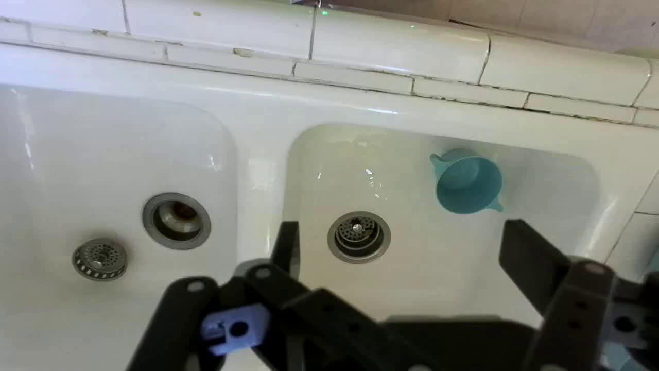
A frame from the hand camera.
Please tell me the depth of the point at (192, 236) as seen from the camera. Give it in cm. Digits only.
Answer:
69.2
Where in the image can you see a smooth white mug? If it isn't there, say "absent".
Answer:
absent
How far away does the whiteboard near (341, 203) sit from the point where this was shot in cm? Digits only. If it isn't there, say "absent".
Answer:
absent
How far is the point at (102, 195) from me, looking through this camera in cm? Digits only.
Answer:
63.5
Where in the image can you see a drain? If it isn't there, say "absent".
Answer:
(359, 237)
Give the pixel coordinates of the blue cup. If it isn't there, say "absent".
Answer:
(468, 181)
